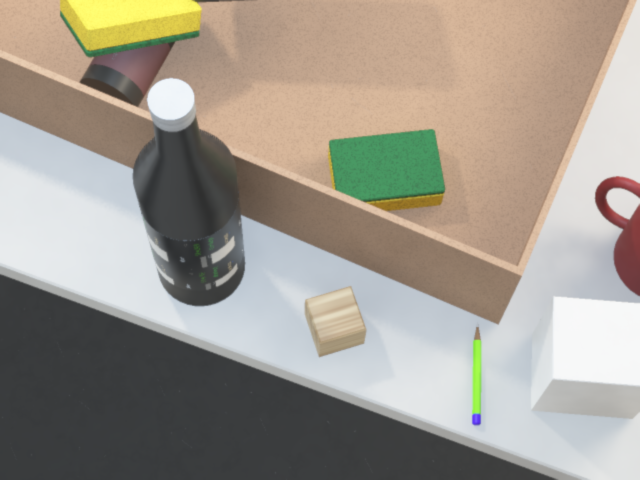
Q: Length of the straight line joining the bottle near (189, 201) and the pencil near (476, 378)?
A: 12.2 inches
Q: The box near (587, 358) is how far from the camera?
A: 38.5 inches
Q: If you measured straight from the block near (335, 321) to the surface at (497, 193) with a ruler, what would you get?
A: 7.9 inches
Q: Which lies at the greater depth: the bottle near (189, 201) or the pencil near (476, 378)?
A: the pencil
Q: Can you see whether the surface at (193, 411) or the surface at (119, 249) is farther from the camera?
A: the surface at (193, 411)
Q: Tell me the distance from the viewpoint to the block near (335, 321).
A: 41.1 inches
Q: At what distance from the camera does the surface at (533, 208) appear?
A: 44.4 inches
